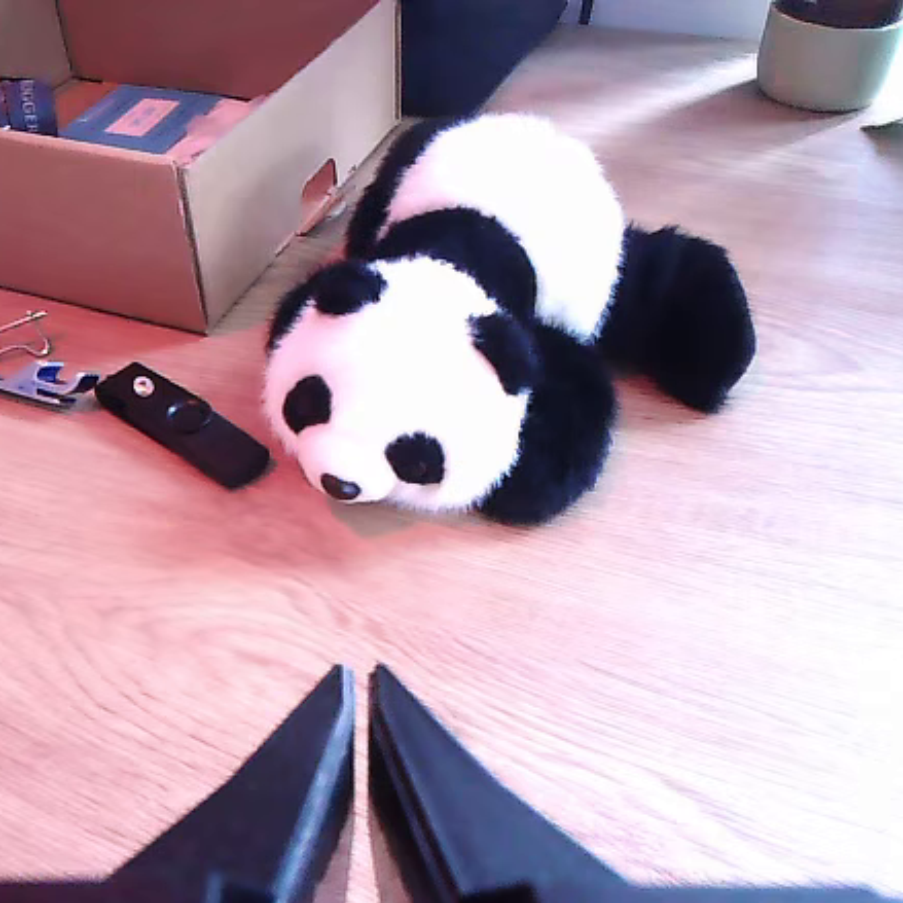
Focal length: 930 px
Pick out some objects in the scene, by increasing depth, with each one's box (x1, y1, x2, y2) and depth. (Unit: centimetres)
- panda plush toy: [263, 113, 755, 525], 25.9 cm
- blue small box: [60, 84, 222, 154], 49.3 cm

